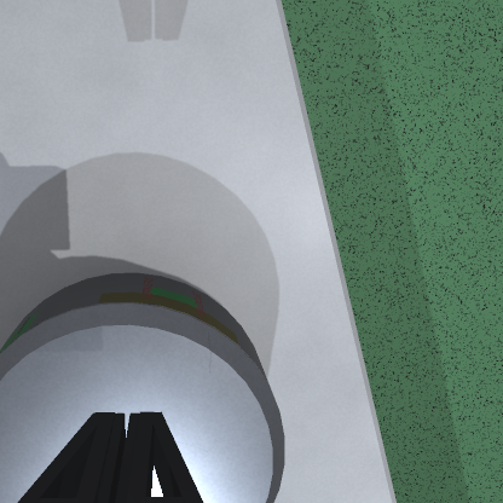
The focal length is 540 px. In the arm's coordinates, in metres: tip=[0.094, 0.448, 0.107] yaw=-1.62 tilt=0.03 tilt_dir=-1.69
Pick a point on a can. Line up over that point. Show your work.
Can: at (126, 370)
Spot straight below the gripper: (136, 351)
Error right in the picture ≈ -0.003 m
Error up in the picture ≈ -0.005 m
Picture right, in the arm's axes = (cos(yaw), sin(yaw)) = (cos(-1.62), sin(-1.62)) = (-0.049, -0.999)
Picture up, in the arm's axes = (-sin(yaw), cos(yaw)) = (0.999, -0.049)
Move = error right × picture right + error up × picture up = -0.003 × (-0.049, -0.999) + (-0.005) × (0.999, -0.049) = (-0.005, 0.003) m
Target = tip + move = (0.094, 0.448) + (-0.005, 0.003) = (0.089, 0.451) m
Length of the move = √((-0.005)² + 0.003²) = 0.006 m
Lined up to begin with (within 0.02 m)? 0.006 < 0.02, so yes
